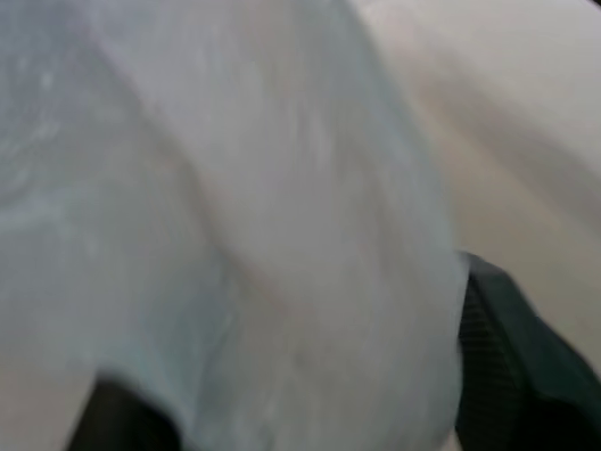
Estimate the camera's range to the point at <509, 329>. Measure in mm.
65 mm

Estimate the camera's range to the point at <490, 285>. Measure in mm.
70 mm

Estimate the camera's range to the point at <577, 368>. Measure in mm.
63 mm

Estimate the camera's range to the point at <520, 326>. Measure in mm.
66 mm

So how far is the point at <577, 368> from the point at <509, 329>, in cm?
1.0 cm

